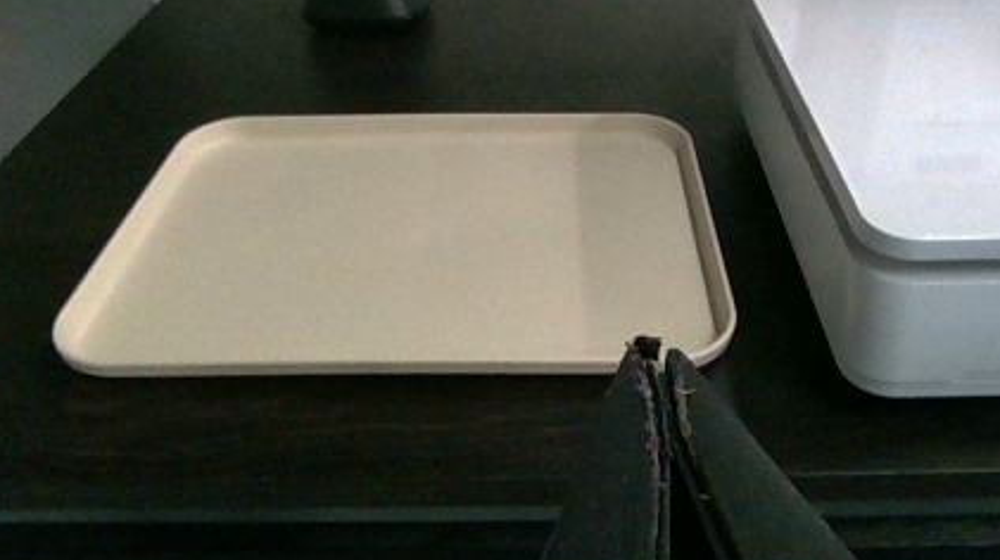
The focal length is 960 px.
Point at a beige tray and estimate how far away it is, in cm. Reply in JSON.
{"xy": [488, 240], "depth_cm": 49.1}
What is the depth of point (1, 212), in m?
0.52
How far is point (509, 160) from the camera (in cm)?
56.1
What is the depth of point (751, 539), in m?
0.07
